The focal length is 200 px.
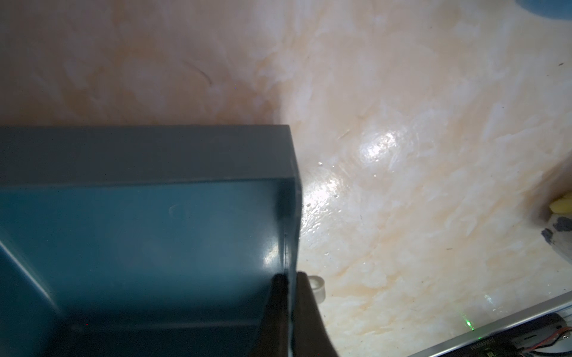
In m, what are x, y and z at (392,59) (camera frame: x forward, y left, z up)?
(0.109, -0.058, 0.060)

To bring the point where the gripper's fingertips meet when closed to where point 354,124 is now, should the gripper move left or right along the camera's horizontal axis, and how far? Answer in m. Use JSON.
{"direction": "right", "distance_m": 0.042}

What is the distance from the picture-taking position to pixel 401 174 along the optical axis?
146 mm

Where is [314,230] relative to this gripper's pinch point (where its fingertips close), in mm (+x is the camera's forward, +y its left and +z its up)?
(74, -23, 8)

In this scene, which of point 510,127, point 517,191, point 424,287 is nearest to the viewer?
point 510,127

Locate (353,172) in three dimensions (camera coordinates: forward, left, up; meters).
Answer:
(0.143, -0.048, 0.002)

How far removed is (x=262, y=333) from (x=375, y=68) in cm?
12.6

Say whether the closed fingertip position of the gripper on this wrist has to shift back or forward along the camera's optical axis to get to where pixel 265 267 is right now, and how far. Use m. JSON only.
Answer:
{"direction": "forward", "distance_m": 0.055}

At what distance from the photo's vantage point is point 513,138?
0.138 metres

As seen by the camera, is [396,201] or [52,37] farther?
[396,201]

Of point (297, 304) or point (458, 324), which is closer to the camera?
point (297, 304)

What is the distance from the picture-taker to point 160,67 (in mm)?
105

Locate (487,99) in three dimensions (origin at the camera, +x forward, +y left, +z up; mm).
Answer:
(123, -124, 44)

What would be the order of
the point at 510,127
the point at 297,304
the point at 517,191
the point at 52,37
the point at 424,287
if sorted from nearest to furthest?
the point at 297,304 < the point at 52,37 < the point at 510,127 < the point at 517,191 < the point at 424,287

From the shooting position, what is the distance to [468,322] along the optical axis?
27.5 centimetres

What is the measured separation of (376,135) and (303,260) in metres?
0.121

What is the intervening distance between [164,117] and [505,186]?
0.825 feet

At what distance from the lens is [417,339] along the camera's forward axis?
290 mm

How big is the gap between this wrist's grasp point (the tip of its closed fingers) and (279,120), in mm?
86

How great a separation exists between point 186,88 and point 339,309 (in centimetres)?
25.8

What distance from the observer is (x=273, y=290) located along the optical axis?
0.267 feet

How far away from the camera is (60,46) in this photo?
99mm

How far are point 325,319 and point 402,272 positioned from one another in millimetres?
108

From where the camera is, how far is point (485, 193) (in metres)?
0.160

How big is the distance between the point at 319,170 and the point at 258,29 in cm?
8.5

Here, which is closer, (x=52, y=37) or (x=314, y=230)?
(x=52, y=37)

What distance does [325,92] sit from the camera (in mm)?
115
